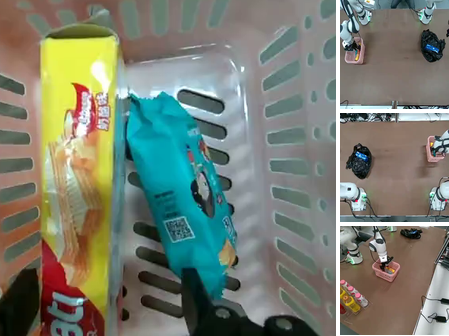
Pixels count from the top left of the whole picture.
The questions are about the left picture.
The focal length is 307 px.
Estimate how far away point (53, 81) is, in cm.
12.6
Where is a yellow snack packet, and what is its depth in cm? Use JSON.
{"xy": [80, 183], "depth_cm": 12.7}
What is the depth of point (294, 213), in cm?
16.9
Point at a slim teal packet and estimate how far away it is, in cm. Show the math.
Pixel: (178, 191)
Endpoints: (151, 97), (221, 296)
Span in the image = √((221 − 151)² + (296 − 97)²) = 211 px
True span ≈ 12.5 cm
Distance from the camera = focal length × true span ÷ span in the image = 307 × 12.5 ÷ 211 = 18.2 cm
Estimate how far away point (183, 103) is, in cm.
21.7
